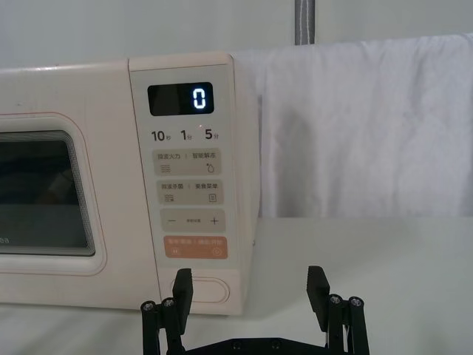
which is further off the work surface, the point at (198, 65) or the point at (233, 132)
point at (198, 65)

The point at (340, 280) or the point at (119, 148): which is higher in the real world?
point at (119, 148)

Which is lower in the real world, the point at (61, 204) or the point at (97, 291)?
point at (97, 291)

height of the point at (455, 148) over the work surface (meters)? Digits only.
0.105

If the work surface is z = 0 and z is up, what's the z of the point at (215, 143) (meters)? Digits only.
0.182

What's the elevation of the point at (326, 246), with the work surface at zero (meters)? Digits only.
0.000

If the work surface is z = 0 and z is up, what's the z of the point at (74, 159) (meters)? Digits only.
0.169

